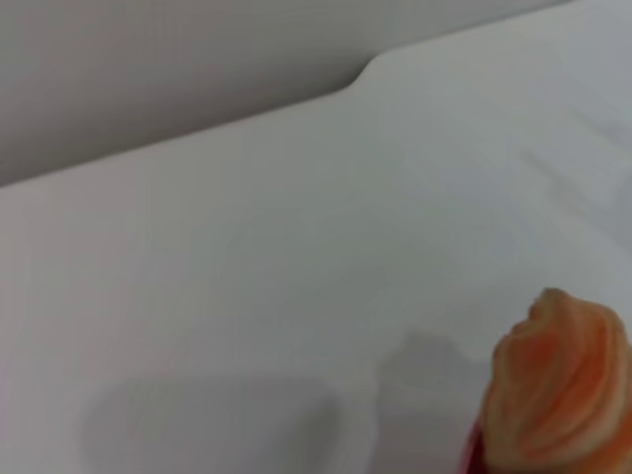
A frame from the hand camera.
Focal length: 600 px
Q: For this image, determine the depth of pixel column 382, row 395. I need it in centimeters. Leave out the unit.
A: 26.4
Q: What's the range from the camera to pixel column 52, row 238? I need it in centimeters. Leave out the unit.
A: 29.2
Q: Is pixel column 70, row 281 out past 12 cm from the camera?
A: Yes.
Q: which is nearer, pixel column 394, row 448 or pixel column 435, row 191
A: pixel column 394, row 448
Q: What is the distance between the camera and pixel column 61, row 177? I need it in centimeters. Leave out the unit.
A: 31.7
